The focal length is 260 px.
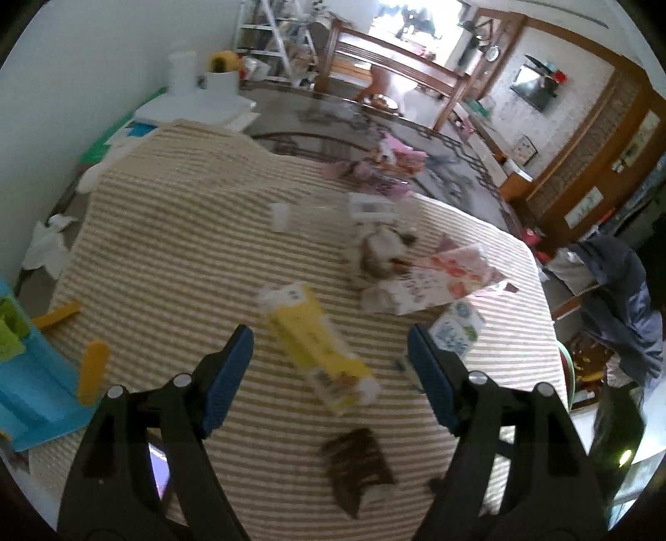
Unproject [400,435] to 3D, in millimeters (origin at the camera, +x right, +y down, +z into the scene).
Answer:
(67, 169, 201)

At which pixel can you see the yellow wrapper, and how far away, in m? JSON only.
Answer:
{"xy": [316, 354], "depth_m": 0.180}

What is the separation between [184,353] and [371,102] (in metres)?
0.725

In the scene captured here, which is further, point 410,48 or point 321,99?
point 410,48

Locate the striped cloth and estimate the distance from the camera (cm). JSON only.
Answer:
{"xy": [166, 249], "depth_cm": 23.3}

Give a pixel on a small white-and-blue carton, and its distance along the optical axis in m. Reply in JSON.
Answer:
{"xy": [456, 328], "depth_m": 0.239}

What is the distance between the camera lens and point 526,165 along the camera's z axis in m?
2.088

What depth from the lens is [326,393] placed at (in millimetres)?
207

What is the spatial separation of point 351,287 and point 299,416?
144mm

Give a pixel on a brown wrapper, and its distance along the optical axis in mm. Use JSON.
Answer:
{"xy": [357, 465], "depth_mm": 163}

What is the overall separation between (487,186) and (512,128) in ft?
9.658

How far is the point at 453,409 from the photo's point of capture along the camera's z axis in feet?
0.210

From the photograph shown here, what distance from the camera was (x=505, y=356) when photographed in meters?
0.283

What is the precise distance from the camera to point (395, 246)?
0.215 m

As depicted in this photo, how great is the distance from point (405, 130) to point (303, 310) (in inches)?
21.75

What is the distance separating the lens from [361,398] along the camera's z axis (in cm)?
16.2

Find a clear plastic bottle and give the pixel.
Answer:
(328, 212)

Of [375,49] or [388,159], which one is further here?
[375,49]

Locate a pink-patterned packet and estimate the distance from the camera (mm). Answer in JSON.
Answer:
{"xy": [450, 274], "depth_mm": 248}

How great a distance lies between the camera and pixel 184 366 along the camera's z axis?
18.4 centimetres

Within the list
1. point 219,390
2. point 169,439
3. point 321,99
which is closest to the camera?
point 169,439

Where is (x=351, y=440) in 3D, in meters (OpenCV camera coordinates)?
(0.017, 0.152, 0.178)

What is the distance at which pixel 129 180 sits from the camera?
0.725 ft
